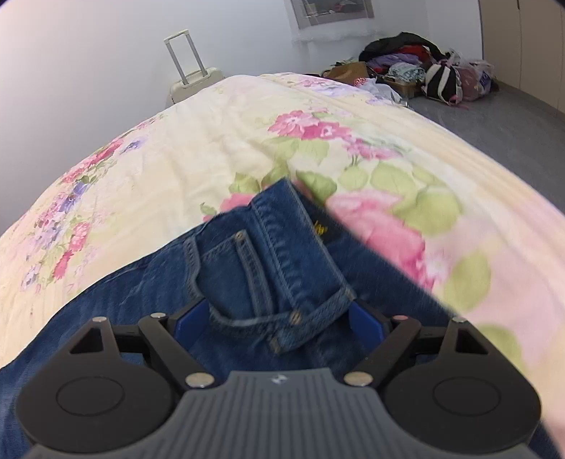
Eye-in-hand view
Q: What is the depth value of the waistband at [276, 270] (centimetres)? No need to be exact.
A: It's about 19 cm away.
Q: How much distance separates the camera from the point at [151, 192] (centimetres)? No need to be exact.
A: That's 37 cm.
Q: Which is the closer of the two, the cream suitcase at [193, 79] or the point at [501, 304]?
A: I'd say the point at [501, 304].
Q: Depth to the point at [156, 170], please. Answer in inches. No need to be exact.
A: Around 17 in.
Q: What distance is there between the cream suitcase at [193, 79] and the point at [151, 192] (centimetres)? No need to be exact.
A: Around 153 cm.
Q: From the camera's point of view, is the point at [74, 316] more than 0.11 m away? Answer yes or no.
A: Yes.
